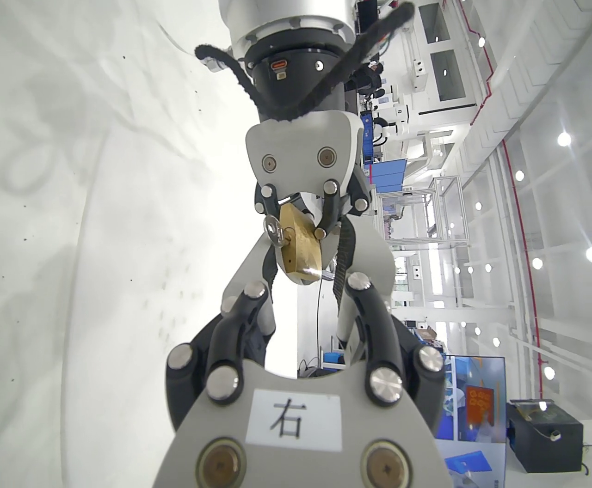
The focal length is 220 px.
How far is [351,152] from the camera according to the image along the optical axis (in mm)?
132

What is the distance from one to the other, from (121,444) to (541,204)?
5.649 m

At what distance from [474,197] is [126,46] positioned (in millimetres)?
7442

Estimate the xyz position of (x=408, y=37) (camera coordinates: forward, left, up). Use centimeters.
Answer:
(546.9, -285.5, 520.5)

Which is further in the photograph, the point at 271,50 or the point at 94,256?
the point at 94,256

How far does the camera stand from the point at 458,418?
170.5cm

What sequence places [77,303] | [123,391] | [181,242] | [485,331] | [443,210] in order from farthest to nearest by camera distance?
[485,331] → [443,210] → [181,242] → [123,391] → [77,303]

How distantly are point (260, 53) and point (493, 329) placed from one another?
744.8 cm

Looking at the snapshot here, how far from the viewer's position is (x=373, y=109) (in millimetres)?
3875

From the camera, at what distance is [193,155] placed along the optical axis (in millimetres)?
273

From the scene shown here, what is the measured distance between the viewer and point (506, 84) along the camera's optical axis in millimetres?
3793

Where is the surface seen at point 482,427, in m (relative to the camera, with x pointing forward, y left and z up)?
(1.627, -1.502, -1.602)

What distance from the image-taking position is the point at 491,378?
1738 mm

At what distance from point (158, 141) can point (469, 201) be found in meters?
7.549

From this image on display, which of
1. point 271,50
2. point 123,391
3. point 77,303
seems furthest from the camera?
point 123,391

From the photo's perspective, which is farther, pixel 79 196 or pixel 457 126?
pixel 457 126

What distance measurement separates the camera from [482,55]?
468.8 centimetres

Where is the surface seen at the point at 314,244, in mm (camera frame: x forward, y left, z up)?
(162, -11, -8)

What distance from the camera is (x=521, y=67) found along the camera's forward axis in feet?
10.892

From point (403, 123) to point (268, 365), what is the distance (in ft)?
14.273

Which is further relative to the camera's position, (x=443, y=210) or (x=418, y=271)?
(x=418, y=271)

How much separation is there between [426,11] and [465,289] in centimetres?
751.5

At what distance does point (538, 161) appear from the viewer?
364.3cm
